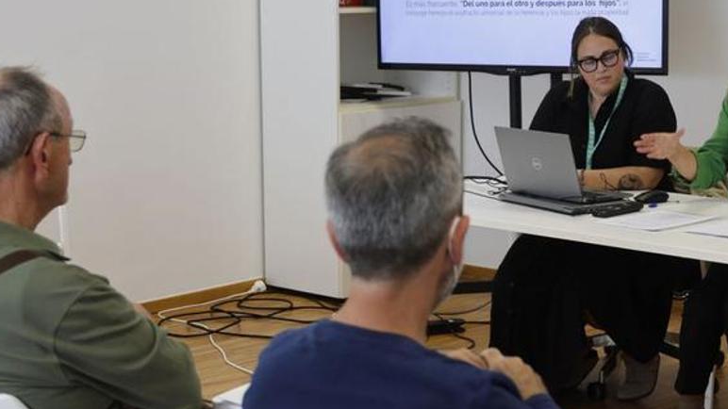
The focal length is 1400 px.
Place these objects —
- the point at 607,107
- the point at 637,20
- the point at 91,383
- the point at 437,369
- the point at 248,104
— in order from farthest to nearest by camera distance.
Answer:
the point at 248,104, the point at 637,20, the point at 607,107, the point at 91,383, the point at 437,369

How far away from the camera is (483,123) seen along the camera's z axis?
628 centimetres

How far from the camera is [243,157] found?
6129 millimetres

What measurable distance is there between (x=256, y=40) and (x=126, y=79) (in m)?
0.70

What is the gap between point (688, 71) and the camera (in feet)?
18.3

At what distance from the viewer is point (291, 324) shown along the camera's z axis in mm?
5628

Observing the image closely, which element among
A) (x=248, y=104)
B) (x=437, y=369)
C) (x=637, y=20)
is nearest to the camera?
(x=437, y=369)

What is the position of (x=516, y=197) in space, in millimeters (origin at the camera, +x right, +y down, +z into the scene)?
(443, -21, 4052)

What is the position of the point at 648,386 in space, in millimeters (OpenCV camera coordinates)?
(921, 591, 4481)

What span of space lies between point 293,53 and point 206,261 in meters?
0.97

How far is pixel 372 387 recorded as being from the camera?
5.52 ft

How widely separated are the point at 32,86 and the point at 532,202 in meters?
1.84

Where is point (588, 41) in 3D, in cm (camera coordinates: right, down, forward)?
(68, -49, 421)

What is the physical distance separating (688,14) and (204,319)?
2.32 metres

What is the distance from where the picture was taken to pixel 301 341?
5.81 ft

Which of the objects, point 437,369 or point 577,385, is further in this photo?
point 577,385

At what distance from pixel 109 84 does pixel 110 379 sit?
3.44 metres

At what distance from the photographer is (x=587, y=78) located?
4.28 meters

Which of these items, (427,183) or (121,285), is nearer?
(427,183)

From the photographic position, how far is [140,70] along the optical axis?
568 centimetres

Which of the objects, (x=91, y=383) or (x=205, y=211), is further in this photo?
(x=205, y=211)

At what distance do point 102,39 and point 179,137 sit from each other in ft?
1.80

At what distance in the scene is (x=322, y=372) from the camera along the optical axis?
1724 mm
